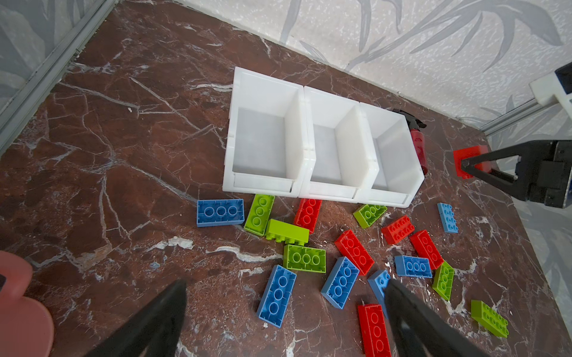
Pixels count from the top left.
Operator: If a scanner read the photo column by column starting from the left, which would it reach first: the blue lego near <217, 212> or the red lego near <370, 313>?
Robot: the blue lego
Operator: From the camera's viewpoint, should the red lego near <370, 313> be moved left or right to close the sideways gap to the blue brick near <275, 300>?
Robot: left
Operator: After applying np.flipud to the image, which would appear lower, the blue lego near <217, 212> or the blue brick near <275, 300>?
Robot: the blue lego
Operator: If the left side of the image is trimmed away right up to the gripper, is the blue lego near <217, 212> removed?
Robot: yes
